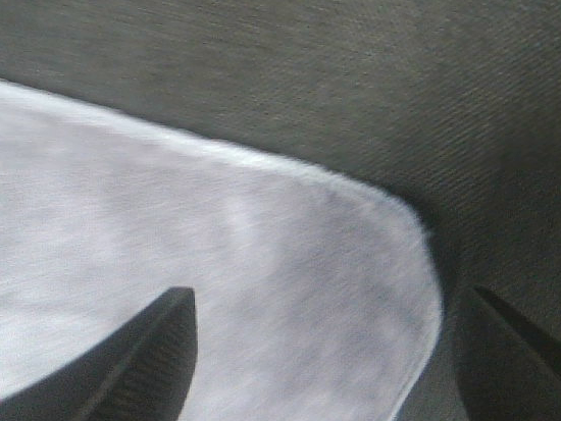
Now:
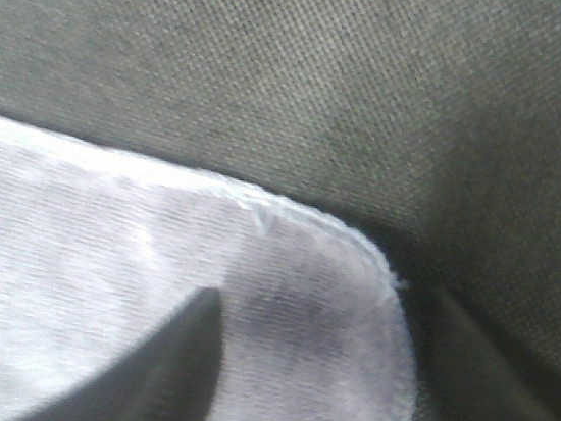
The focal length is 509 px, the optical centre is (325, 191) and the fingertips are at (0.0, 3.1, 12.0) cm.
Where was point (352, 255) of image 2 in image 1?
[390, 218]
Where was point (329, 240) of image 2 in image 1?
[373, 208]
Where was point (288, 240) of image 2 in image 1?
[340, 209]
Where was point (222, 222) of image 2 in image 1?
[291, 195]
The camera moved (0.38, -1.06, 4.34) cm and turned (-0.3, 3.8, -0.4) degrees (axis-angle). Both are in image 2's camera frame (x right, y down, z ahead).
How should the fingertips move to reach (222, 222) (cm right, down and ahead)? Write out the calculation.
In image 1: (291, 195)
Lens distortion: small
Corrected for the turn = (291, 195) rotated by (0.3, -3.8, 0.4) degrees = (257, 192)
Shift in x = 257 - 222 = 35 px
Pixels from centre = 257 - 325 = -68 px
Depth = (focal length · move right - pixels from centre · move ahead) / shift = (509 · 0.38 - (-68) · 4.34) / 35 = (193.42 - (-295.12)) / 35 = 488.54 / 35 = 14.0 cm
Right of the camera = (x - centre x) · depth / focal length = (222 - 325) · 14.0 / 509 = -2.8 cm
Down from the camera = (y - centre y) · depth / focal length = (222 - 191) · 14.0 / 509 = 0.9 cm
Offset = (right, down, depth) - fingertips = (-2.8, 0.9, 14.0) - (0.0, 3.1, 12.0) = (-2.8, -2.2, 2.0) cm
Would the fingertips close on that exact spot? no
